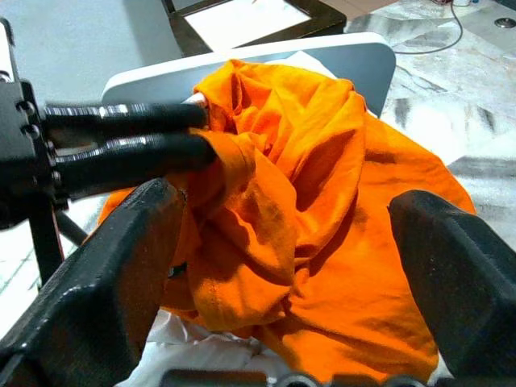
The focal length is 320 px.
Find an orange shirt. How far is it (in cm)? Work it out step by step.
Location: (322, 210)
Edge pixels: (282, 357), (351, 84)
Apparent span = √((351 - 282)² + (357 - 84)²) = 282 px
Physical span ≈ 21.9 cm
Distance = focal length · physical span / apparent span = 320 · 21.9 / 282 = 24.9 cm
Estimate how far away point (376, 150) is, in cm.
24.6
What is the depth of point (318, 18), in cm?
83.4
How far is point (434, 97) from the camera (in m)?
1.208
